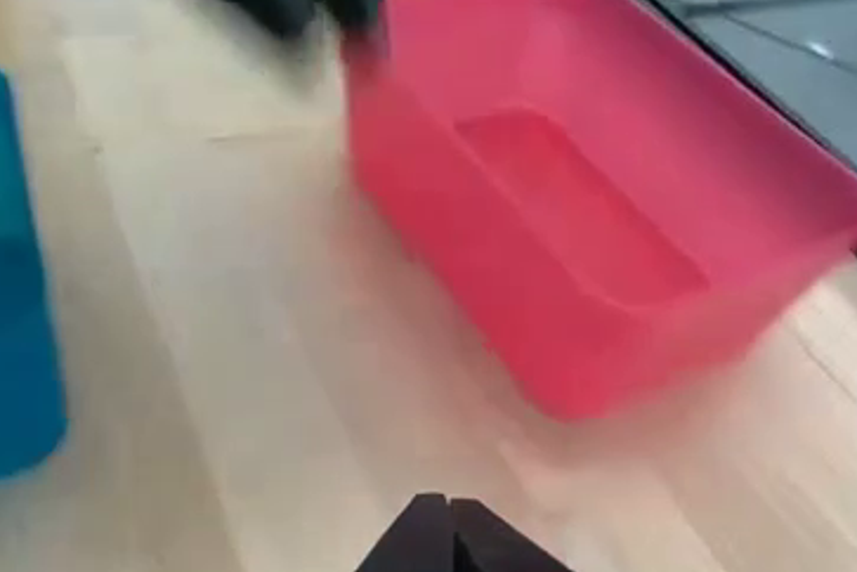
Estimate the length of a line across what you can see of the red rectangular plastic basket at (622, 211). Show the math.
True size ~ 14.3 cm
Opposite edges: (445, 281), (700, 49)
Size in pixels = sqrt((700 - 445)**2 + (281 - 49)**2) = 345 px
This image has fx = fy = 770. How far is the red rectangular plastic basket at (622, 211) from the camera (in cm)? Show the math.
Distance from the camera = focal length * true size / size in pixels = 770 * 14.3 / 345 = 31.9 cm
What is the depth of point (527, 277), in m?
0.245
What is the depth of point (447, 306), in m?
0.302
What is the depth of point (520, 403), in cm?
27.7
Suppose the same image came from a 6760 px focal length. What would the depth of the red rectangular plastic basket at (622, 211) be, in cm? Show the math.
Distance from the camera = focal length * true size / size in pixels = 6760 * 14.3 / 345 = 280.2 cm
